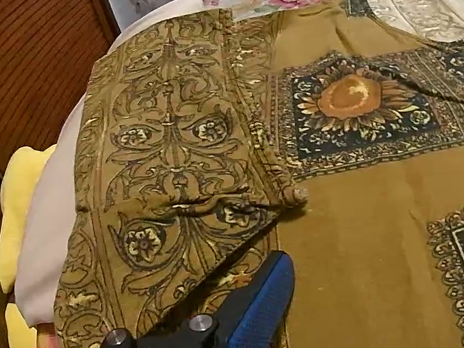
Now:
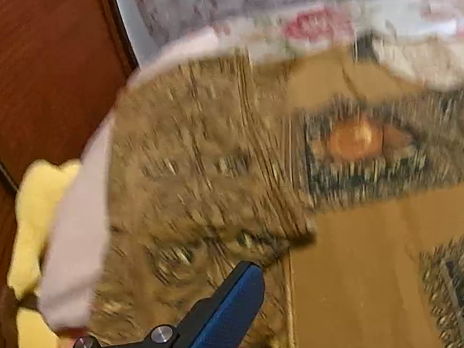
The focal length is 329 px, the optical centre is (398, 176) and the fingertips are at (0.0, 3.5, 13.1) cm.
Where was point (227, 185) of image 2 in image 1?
[206, 152]
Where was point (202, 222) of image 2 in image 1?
[176, 195]
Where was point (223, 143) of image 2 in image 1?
[202, 106]
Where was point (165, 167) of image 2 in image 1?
[137, 135]
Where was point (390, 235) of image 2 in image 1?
[393, 202]
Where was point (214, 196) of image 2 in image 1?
[191, 164]
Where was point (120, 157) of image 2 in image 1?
[90, 128]
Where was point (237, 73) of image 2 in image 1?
[219, 30]
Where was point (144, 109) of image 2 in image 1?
[117, 74]
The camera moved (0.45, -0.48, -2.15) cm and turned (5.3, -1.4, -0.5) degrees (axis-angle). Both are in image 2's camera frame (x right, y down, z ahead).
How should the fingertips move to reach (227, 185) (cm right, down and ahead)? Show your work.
In image 1: (206, 152)
Lens distortion: too large to triangulate
Depth ≈ 15.8 cm
Right of the camera ≈ -9.0 cm
Down from the camera ≈ 0.5 cm
From the fingertips = (right, down, depth) - fingertips = (-9.0, 0.5, 15.8) - (0.0, 3.5, 13.1) = (-9.0, -3.0, 2.7) cm
Between the fingers? no
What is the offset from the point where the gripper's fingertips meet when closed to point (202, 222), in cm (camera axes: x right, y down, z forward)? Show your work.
In image 1: (176, 195)
Lens distortion: too large to triangulate
Depth ≈ 13.6 cm
Right of the camera ≈ -9.3 cm
Down from the camera ≈ 2.2 cm
From the fingertips = (right, down, depth) - fingertips = (-9.3, 2.2, 13.6) - (0.0, 3.5, 13.1) = (-9.3, -1.3, 0.5) cm
Between the fingers? no
